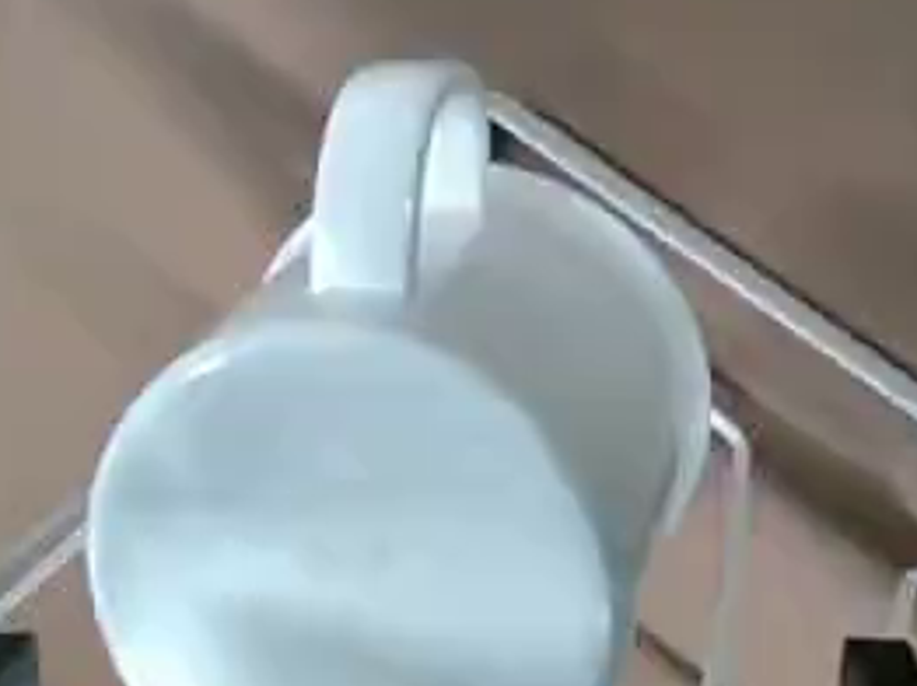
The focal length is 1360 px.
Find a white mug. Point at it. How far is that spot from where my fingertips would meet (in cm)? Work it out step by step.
Where the fingertips would meet: at (448, 659), depth ≈ 15.6 cm
White mug: at (393, 533), depth ≈ 15.3 cm
Forward = object depth - fingertip depth = 15.3 - 15.6 = -0.3 cm
Right of the fingertips ≈ -0.6 cm
Down from the fingertips ≈ -1.5 cm
Distance = √(forward² + right² + down²) = √((-0.3)² + (-0.6)² + (-1.5)²) = 1.6 cm
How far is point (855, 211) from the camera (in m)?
0.293
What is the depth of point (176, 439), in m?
0.155
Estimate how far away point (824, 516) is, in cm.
31.3
